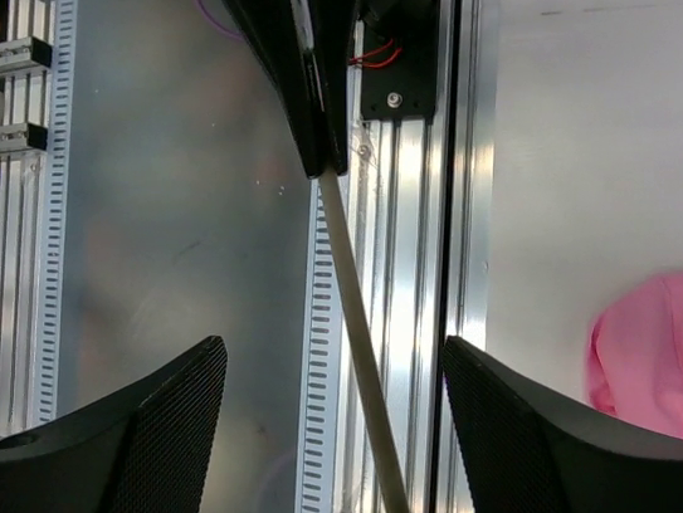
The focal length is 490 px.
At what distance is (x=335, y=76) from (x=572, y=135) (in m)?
0.342

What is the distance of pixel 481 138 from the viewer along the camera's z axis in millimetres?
440

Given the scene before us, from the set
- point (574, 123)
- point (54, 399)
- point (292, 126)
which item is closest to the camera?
point (292, 126)

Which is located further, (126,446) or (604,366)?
(604,366)

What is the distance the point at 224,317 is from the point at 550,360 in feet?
1.051

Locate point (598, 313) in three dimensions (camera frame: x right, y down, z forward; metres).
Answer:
(0.208, 0.046, 0.397)

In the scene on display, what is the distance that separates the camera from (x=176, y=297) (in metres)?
0.545

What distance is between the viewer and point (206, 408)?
123 millimetres

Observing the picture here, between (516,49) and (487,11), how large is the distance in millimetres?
45

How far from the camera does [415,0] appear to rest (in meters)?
0.408

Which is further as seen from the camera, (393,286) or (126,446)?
(393,286)

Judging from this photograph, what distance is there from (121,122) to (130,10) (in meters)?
0.135

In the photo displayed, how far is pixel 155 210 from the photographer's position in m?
0.561

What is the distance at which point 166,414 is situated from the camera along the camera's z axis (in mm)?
94

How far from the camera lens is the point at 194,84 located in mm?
552

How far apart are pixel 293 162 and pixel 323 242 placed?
0.289 feet

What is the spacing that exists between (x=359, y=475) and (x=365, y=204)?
0.848 ft

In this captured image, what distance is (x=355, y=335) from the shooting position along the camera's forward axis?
5.75 inches

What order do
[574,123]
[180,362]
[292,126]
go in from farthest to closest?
[574,123]
[292,126]
[180,362]

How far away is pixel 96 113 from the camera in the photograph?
60.2 cm

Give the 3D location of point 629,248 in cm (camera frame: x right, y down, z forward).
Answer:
(23.0, -0.6, 39.4)

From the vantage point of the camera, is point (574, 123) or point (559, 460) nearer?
point (559, 460)

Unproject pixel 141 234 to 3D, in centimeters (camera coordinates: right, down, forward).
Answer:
(-23.1, -2.5, 56.7)
